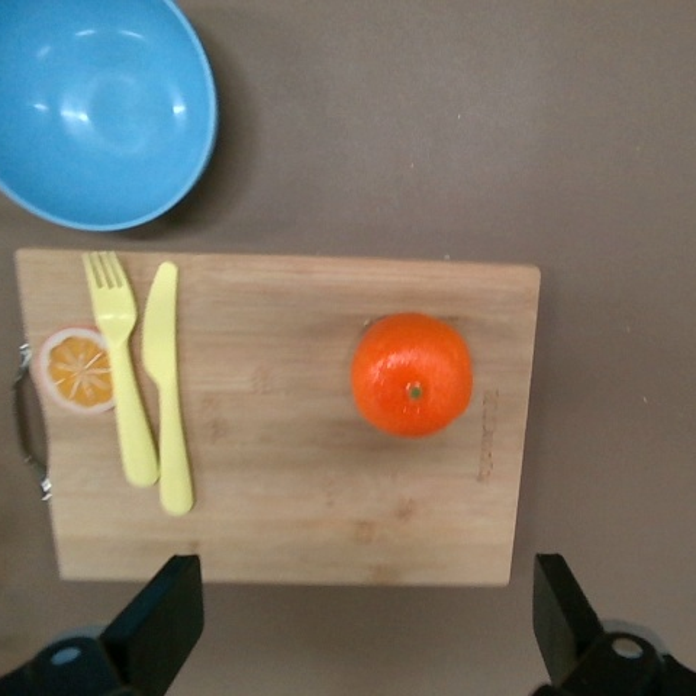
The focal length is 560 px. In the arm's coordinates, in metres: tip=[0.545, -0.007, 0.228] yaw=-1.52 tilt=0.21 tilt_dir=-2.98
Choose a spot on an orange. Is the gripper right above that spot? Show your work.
Orange: at (411, 363)
Where the gripper would land: (379, 382)
Offset right in the image ≈ 0.019 m
Offset up in the image ≈ 0.011 m
Image right, in the arm's axes = (cos(yaw), sin(yaw)) = (cos(-1.52), sin(-1.52)) = (0.051, -0.999)
Image up, in the arm's axes = (-sin(yaw), cos(yaw)) = (0.999, 0.051)
Move = offset right × image right + offset up × image up = 0.019 × (0.051, -0.999) + 0.011 × (0.999, 0.051) = (0.012, -0.018) m
Target = tip + move = (0.545, -0.007) + (0.012, -0.018) = (0.557, -0.025) m
Distance to move = √(0.012² + (-0.018)²) = 0.022 m
Lined up (within 0.02 m)? 0.022 ≥ 0.02, so no
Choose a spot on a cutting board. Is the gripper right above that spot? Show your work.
Cutting board: at (311, 496)
Where the gripper would land: (379, 382)
Offset right in the image ≈ -0.052 m
Offset up in the image ≈ -0.102 m
Image right, in the arm's axes = (cos(yaw), sin(yaw)) = (cos(-1.52), sin(-1.52)) = (0.051, -0.999)
Image up, in the arm's axes = (-sin(yaw), cos(yaw)) = (0.999, 0.051)
Move = offset right × image right + offset up × image up = -0.052 × (0.051, -0.999) + (-0.102) × (0.999, 0.051) = (-0.105, 0.047) m
Target = tip + move = (0.545, -0.007) + (-0.105, 0.047) = (0.440, 0.040) m
Distance to move = √((-0.105)² + 0.047²) = 0.115 m
Lined up (within 0.02 m)? 0.115 ≥ 0.02, so no
